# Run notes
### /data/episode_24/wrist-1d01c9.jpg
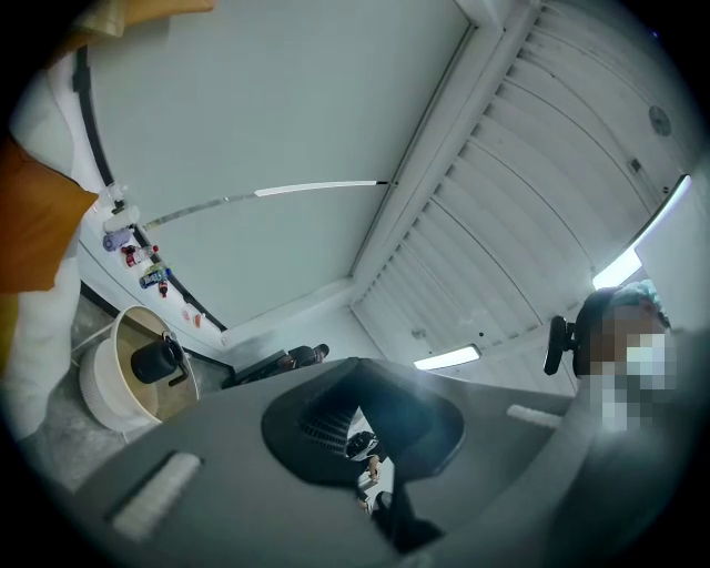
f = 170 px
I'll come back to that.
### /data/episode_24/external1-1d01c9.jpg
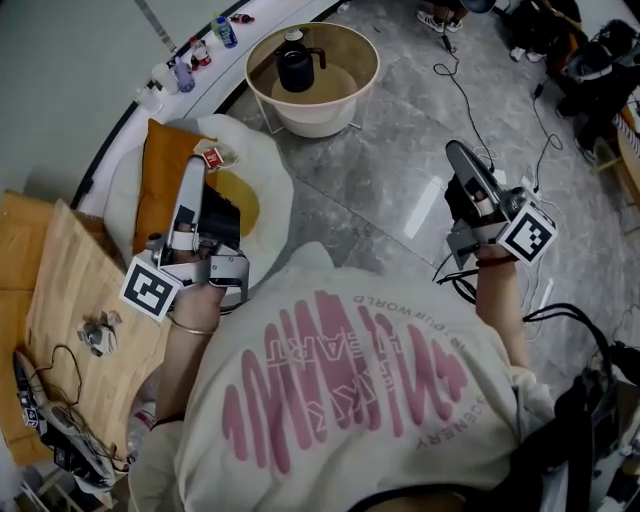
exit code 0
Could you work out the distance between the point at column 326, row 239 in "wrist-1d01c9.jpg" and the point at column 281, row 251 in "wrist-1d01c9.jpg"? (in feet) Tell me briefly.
Roughly 1.7 ft.

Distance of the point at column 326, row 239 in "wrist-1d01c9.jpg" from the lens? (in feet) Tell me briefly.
5.8 ft from the camera.

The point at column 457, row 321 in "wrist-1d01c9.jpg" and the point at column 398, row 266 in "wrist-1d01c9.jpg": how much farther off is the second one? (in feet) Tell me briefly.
Roughly 1.6 ft farther from the camera.

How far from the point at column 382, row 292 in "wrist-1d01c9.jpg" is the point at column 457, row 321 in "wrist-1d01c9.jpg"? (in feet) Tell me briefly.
Close to 4.5 ft.

